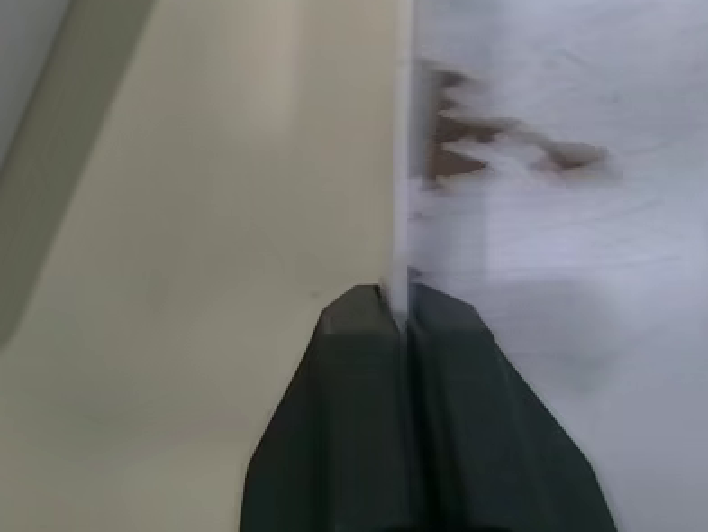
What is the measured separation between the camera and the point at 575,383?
106 millimetres

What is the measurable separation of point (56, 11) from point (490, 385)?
9.1 centimetres

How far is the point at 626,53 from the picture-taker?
4.10 inches

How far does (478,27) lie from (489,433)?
0.203ft

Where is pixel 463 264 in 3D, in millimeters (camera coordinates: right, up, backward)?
(16, 0, -105)

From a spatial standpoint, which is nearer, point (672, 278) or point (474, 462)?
point (474, 462)

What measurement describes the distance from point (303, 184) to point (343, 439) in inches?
2.34

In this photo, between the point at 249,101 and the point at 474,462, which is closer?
the point at 474,462

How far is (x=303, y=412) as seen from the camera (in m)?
0.070

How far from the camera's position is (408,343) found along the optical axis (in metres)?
0.079

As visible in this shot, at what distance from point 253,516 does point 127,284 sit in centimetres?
6.7

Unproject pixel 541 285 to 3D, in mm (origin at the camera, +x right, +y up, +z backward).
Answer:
(28, -3, -106)

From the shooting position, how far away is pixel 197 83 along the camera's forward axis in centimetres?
11.8

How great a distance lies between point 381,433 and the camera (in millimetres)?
66

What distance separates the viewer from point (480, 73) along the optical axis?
0.338ft

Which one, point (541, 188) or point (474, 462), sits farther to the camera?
point (541, 188)

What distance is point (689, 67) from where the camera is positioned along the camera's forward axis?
10.5 centimetres

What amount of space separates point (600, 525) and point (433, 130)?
0.060 meters

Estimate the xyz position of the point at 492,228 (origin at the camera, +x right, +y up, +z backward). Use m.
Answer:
(0.020, 0.006, -0.105)

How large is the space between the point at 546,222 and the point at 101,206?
7.2 cm

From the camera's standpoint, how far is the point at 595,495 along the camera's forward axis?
64mm
